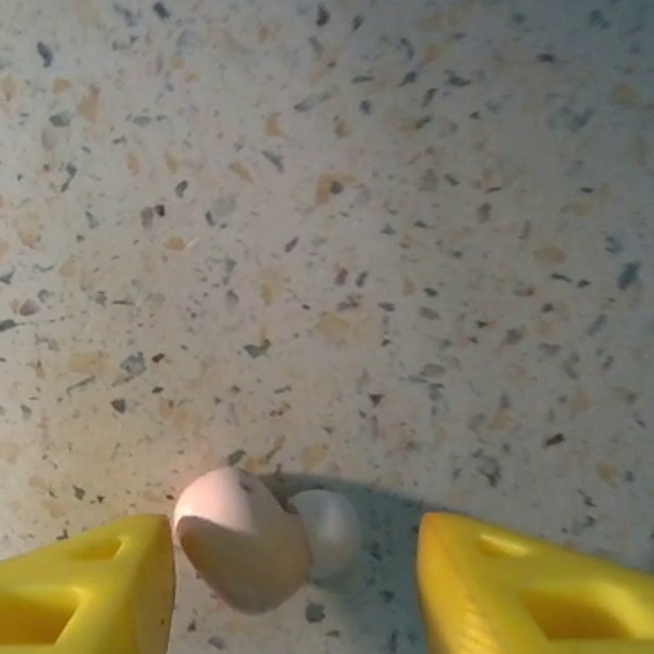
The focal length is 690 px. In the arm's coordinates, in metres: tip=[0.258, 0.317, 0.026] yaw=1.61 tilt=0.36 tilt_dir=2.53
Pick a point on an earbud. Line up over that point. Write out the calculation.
Earbud: pixel (243, 538)
Spot straight below the gripper: (288, 533)
Offset right in the image ~ -0.007 m
Offset up in the image ~ 0.001 m
Image right, in the arm's axes = (cos(yaw), sin(yaw)) = (cos(1.61), sin(1.61)) = (-0.039, 0.999)
Image up, in the arm's axes = (-sin(yaw), cos(yaw)) = (-0.999, -0.039)
Move = offset right * image right + offset up * image up = -0.007 * (-0.039, 0.999) + 0.001 * (-0.999, -0.039) = (-0.001, -0.007) m
New position = tip + move = (0.258, 0.317) + (-0.001, -0.007) = (0.257, 0.310) m
Distance to move = sqrt((-0.001)**2 + (-0.007)**2) = 0.007 m
Already lined up (within 0.02 m)? 0.007 < 0.02, so yes
